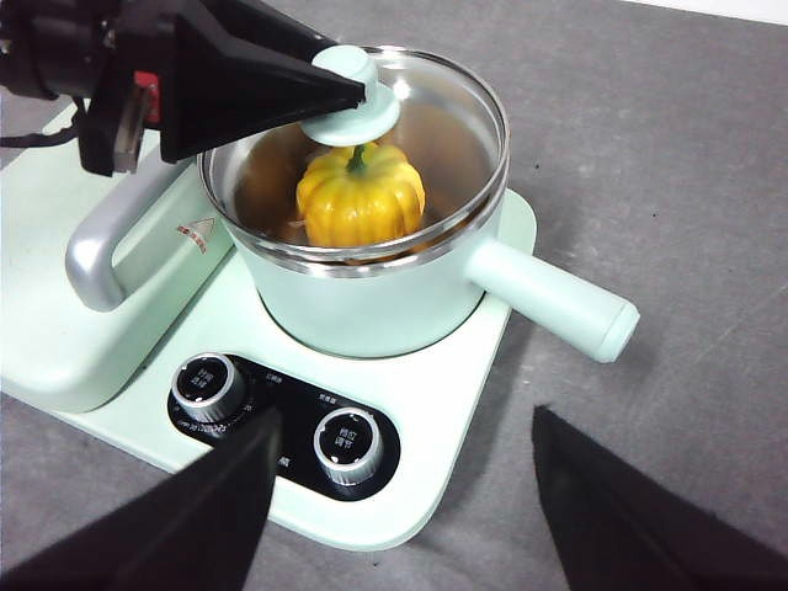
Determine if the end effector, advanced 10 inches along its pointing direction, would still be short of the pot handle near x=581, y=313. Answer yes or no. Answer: no
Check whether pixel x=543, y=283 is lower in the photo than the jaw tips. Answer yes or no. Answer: no
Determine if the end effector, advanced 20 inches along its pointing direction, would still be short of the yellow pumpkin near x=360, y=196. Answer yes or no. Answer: no
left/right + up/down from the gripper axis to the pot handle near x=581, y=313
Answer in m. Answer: right: 0.082 meters, down: 0.030 meters
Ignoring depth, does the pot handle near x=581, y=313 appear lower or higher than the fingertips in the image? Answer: higher
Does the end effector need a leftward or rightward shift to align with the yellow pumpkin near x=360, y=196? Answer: left
